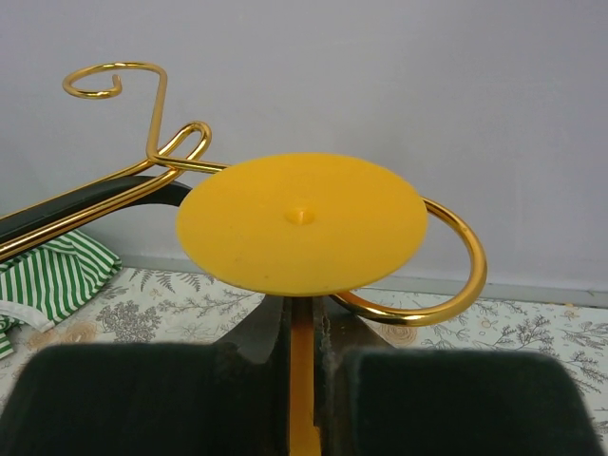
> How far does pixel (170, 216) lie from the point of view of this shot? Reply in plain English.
The scene depth at pixel (170, 216) is 0.465m.
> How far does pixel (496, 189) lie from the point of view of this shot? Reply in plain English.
The scene depth at pixel (496, 189) is 0.375m.
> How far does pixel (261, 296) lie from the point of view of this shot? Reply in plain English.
The scene depth at pixel (261, 296) is 0.448m.
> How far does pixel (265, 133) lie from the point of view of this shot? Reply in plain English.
The scene depth at pixel (265, 133) is 0.369m.
